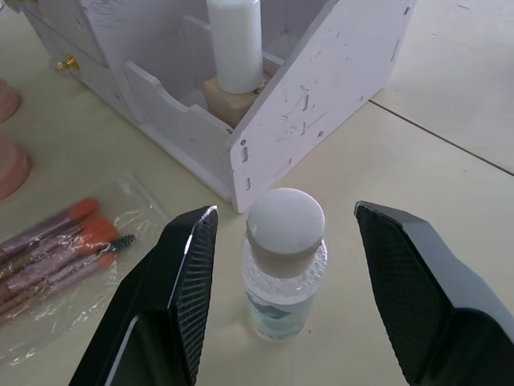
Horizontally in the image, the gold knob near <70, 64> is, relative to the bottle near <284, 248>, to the left.
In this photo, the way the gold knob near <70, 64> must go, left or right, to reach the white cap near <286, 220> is right.
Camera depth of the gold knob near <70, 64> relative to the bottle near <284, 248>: farther.
